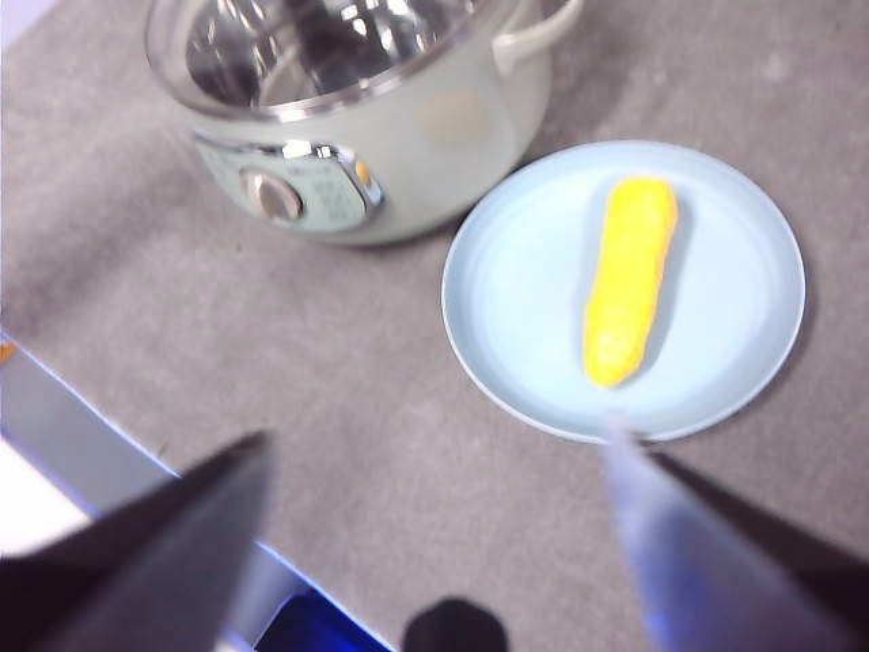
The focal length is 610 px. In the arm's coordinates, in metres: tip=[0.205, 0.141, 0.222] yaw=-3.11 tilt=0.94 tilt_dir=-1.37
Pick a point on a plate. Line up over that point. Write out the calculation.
Plate: at (516, 285)
Where the gripper would land: (529, 590)
Gap right in the image ≈ 0.004 m
Gap up in the image ≈ 0.177 m
Image right, in the arm's axes = (cos(yaw), sin(yaw)) = (cos(-3.11), sin(-3.11)) = (-1.000, -0.032)
Image up, in the arm's axes = (-sin(yaw), cos(yaw)) = (0.032, -1.000)
Move = gap right · image right + gap up · image up = 0.004 · (-1.000, -0.032) + 0.177 · (0.032, -1.000) = (0.002, -0.177) m
New position = tip + move = (0.205, 0.141) + (0.002, -0.177) = (0.207, -0.036) m
Length of the move = √(0.002² + (-0.177)²) = 0.177 m
Already lined up (within 0.02 m)? 0.177 ≥ 0.02, so no
